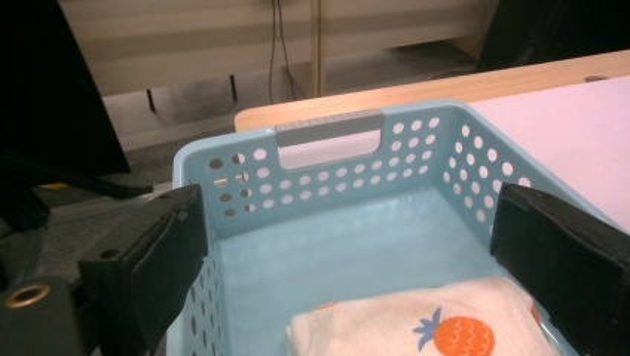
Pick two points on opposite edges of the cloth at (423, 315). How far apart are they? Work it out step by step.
Actual size ≈ 14.4 cm
Opposite edges: (297, 315), (538, 315)
Size in the image = 538 - 297 = 241 px
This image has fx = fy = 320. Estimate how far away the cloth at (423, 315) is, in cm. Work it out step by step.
Depth = focal length * actual size / size in the image = 320 * 14.4 / 241 = 19.1 cm
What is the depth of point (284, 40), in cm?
133.4
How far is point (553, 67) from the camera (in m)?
0.53
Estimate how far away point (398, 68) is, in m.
1.90
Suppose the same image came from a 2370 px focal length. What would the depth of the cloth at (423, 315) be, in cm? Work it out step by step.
Depth = focal length * actual size / size in the image = 2370 * 14.4 / 241 = 141.6 cm
